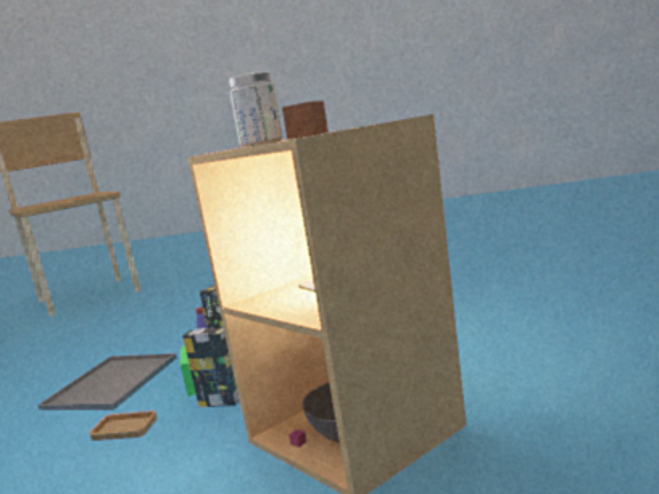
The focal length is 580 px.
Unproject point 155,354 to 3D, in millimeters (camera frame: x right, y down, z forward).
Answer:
(-514, 320, 1675)

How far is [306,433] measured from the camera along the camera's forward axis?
1094 millimetres

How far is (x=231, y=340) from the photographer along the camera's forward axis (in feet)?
3.504

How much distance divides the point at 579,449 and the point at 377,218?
503 millimetres

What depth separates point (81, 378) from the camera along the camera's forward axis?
1587 millimetres

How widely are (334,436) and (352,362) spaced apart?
202mm

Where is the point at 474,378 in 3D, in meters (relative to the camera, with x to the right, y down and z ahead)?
(0.310, 0.286, 1.255)

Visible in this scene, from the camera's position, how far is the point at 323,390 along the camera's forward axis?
1.126m

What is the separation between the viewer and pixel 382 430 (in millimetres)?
923

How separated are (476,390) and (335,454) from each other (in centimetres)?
35.7

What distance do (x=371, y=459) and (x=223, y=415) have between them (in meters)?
0.458

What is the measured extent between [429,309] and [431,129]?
0.964ft

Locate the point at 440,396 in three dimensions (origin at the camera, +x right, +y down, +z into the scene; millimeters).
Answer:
(193, 264, 1016)

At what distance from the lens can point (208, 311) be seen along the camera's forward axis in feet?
4.990

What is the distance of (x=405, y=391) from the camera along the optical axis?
95.4cm

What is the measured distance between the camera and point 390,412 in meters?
0.933

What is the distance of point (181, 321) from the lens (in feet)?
6.695
